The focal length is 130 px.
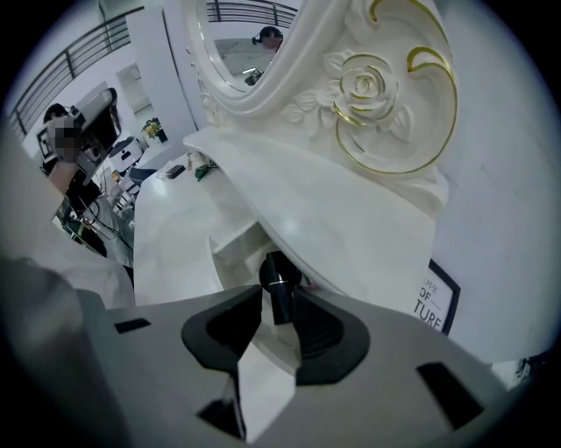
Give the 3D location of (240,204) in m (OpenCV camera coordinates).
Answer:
(-0.085, -0.035, 0.266)

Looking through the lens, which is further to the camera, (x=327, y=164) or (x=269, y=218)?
(x=327, y=164)

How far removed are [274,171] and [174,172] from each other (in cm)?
45.3

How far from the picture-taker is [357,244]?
10.1 centimetres

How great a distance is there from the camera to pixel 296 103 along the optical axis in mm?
152

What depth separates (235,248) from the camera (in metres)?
0.15

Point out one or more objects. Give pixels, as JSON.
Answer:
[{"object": "black lipstick tube", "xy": [278, 294]}]

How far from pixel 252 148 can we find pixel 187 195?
0.23 m

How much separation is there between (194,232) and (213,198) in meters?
0.10

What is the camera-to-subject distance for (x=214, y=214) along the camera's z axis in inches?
10.12

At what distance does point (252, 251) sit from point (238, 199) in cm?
14.1

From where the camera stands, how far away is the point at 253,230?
0.517ft

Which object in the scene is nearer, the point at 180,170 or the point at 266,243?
the point at 266,243

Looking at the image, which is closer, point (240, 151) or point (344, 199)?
point (344, 199)

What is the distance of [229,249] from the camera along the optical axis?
0.478 ft

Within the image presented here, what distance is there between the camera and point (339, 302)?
70mm

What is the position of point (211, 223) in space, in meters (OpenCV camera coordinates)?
(-0.138, 0.005, 0.244)

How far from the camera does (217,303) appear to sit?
66 millimetres
